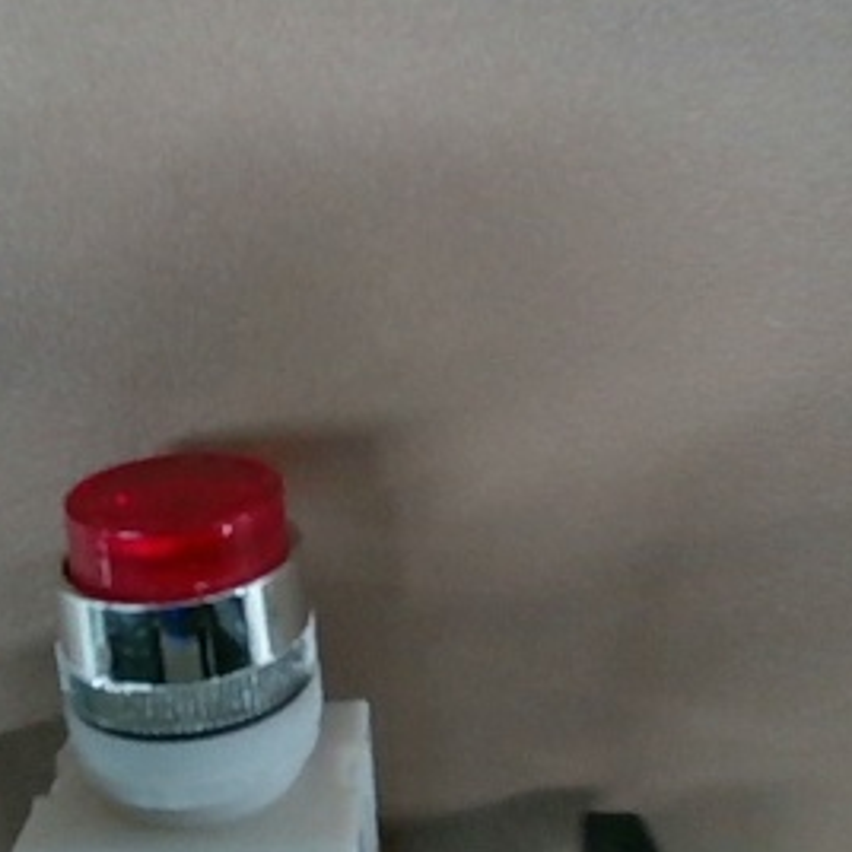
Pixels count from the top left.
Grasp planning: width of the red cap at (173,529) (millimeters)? 22
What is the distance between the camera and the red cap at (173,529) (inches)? 5
